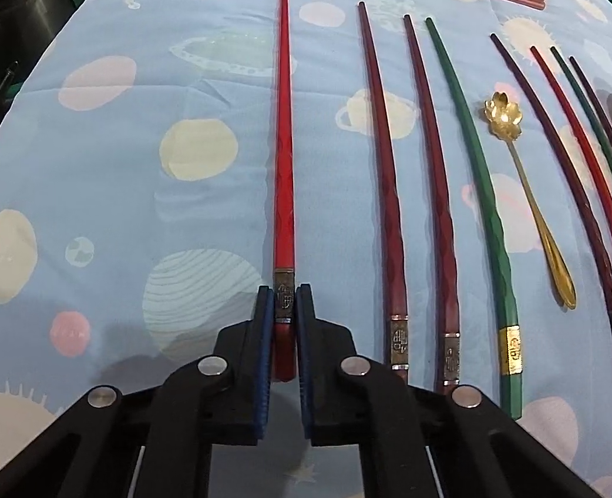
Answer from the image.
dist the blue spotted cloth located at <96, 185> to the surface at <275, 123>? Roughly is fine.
3 in.
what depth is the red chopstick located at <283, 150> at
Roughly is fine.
6 in.
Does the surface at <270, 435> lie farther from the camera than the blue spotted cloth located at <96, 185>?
No.
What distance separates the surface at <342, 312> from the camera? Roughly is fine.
5 in.
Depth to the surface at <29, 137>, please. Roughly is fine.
6 in.
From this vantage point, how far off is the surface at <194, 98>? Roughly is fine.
6 in.
